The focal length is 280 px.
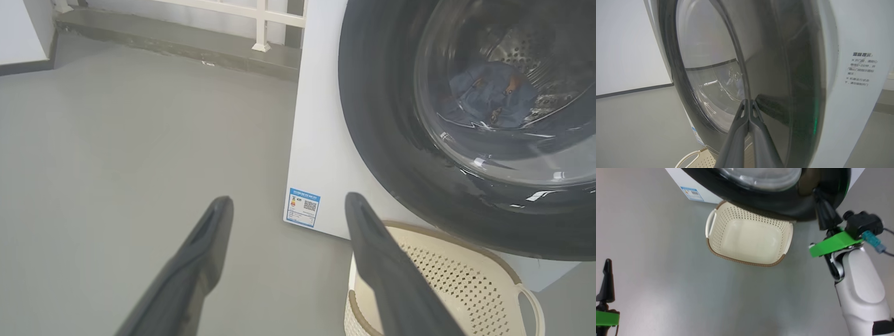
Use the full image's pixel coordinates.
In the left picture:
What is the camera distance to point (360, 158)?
1.554 ft

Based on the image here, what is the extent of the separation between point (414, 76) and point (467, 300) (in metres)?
0.436

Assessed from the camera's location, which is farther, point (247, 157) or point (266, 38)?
point (266, 38)

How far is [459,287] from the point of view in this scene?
0.532 meters

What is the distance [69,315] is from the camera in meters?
0.454

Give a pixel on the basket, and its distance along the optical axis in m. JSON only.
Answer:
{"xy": [447, 291], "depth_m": 0.545}

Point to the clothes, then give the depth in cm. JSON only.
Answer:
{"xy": [490, 94], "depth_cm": 46.3}

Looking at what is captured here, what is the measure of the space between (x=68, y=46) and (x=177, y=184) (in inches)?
44.89

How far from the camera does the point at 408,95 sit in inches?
15.30

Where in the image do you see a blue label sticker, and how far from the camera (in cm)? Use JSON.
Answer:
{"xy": [302, 206], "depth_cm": 58.6}

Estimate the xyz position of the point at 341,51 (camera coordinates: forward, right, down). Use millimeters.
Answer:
(344, 56, -146)

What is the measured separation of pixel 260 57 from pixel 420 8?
2.857 feet

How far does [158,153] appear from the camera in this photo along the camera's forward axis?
77.0 centimetres

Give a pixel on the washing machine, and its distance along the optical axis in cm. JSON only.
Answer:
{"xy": [319, 124], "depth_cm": 45.3}

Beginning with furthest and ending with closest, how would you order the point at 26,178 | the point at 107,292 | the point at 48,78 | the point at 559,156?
1. the point at 48,78
2. the point at 26,178
3. the point at 107,292
4. the point at 559,156

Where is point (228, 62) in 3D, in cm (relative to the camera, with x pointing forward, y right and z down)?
(114.3, -29.2, -43.8)

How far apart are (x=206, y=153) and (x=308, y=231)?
0.371 metres

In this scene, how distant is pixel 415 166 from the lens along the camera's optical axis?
415 millimetres

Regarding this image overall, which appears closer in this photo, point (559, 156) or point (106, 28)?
point (559, 156)

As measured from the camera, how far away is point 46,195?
2.055ft

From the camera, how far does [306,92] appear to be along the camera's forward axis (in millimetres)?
425
